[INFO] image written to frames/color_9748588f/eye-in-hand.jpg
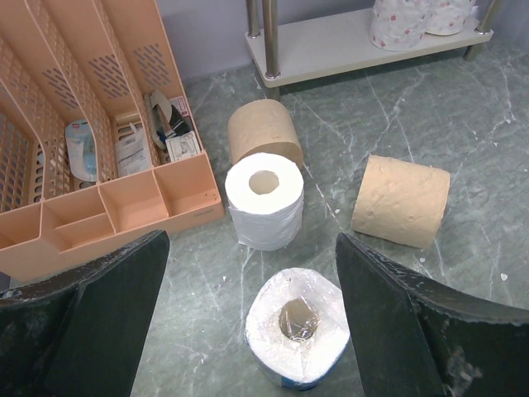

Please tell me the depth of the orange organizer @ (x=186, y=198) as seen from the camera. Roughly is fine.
~548 mm.
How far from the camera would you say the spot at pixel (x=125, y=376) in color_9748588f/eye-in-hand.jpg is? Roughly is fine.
~110 mm.
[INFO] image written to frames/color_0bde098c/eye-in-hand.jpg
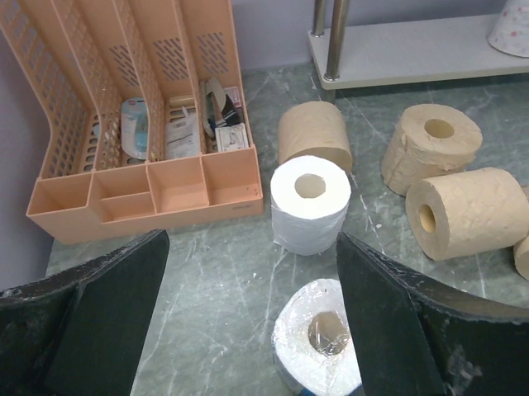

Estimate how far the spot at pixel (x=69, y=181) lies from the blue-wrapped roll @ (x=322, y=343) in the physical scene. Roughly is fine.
~414 mm.
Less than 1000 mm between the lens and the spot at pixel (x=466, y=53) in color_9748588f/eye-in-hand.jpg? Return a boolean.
True
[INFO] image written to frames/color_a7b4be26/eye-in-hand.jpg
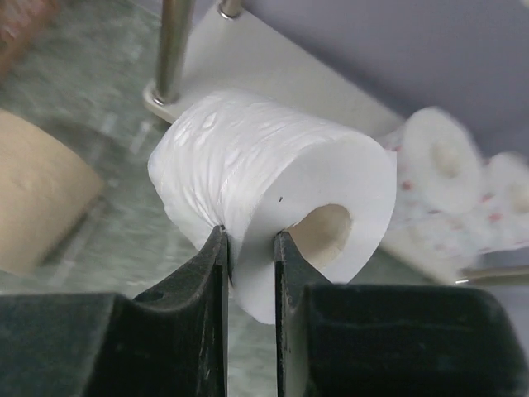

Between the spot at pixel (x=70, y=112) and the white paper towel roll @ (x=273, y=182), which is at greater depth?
The spot at pixel (x=70, y=112).
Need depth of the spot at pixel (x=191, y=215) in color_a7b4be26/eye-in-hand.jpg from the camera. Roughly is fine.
~167 mm.
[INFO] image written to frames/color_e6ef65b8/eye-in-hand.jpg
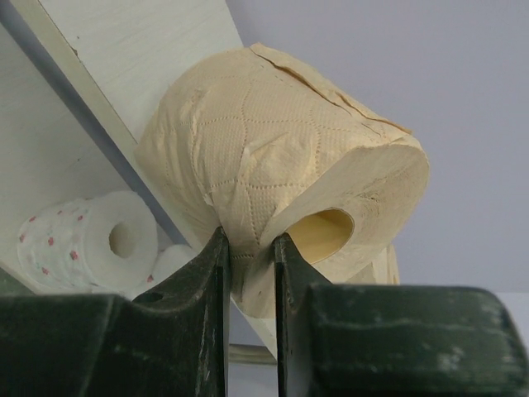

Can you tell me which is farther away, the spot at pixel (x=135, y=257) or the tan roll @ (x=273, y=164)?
The spot at pixel (x=135, y=257).
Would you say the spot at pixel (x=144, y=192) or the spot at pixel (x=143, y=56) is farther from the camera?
The spot at pixel (x=144, y=192).
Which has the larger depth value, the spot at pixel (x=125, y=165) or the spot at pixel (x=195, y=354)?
The spot at pixel (x=125, y=165).
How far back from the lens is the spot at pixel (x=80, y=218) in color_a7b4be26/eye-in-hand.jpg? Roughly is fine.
~351 mm.
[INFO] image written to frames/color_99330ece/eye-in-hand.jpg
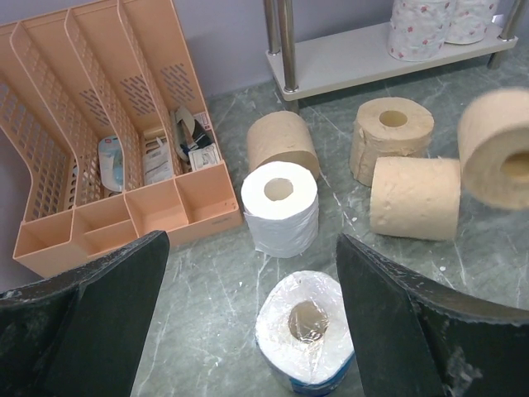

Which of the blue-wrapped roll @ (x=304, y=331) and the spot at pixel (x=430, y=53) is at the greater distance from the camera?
The spot at pixel (x=430, y=53).
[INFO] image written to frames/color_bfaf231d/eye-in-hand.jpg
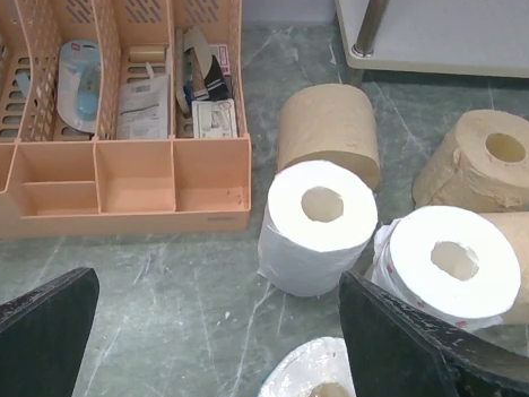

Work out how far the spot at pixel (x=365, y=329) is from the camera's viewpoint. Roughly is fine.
~114 mm.
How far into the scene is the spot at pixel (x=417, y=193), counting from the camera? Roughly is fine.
~556 mm.
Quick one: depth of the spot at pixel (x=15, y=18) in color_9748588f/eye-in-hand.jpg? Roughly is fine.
~490 mm.
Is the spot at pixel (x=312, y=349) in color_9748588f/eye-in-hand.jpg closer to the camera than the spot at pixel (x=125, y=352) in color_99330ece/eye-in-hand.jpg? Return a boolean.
False
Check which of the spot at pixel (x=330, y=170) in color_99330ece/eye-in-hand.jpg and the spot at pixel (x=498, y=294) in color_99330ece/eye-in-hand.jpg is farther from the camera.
The spot at pixel (x=330, y=170) in color_99330ece/eye-in-hand.jpg.
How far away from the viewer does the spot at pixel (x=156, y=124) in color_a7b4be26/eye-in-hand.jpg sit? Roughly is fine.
~411 mm.
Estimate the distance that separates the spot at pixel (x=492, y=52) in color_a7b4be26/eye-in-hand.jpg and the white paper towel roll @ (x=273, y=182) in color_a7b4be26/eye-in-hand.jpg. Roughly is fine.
~423 mm.
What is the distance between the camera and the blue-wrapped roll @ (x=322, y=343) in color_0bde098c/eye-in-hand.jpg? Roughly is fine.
~308 mm.
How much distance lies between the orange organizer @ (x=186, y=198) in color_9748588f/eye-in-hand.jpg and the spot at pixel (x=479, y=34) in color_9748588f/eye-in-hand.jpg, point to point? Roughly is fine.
~690 mm.
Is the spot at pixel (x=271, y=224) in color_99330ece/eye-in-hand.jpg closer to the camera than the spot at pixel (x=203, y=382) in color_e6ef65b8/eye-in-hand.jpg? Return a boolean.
False
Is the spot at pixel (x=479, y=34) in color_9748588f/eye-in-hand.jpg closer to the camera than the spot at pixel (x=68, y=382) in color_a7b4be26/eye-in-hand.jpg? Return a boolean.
False
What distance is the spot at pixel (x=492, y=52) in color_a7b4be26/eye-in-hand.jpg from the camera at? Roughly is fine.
~396 mm.
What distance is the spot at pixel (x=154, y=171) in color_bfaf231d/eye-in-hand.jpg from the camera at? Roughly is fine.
~501 mm.
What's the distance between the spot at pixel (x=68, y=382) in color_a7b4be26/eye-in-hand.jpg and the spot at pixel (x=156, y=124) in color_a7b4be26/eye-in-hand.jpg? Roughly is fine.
~417 mm.
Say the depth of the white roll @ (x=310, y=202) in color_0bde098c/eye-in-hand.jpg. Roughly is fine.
~412 mm.
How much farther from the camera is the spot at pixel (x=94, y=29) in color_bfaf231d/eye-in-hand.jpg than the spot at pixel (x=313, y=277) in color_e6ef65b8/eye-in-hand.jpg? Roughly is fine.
542 mm.
